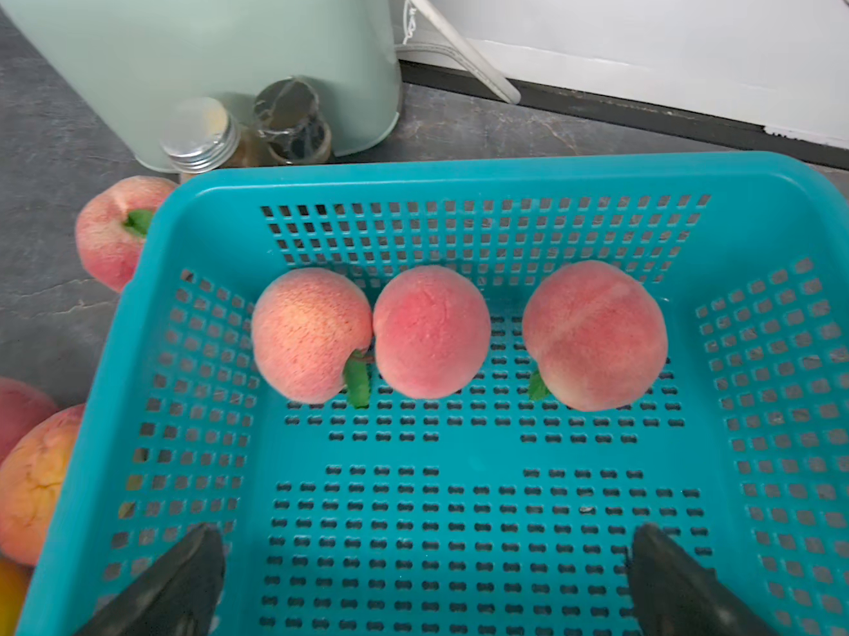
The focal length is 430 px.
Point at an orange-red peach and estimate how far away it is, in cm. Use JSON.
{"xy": [431, 313], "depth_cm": 23.2}
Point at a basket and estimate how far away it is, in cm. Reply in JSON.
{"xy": [444, 520], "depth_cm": 25.4}
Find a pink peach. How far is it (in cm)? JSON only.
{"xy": [113, 219], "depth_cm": 28.1}
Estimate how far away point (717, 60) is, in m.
0.362
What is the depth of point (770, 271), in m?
0.232
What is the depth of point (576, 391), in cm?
23.5
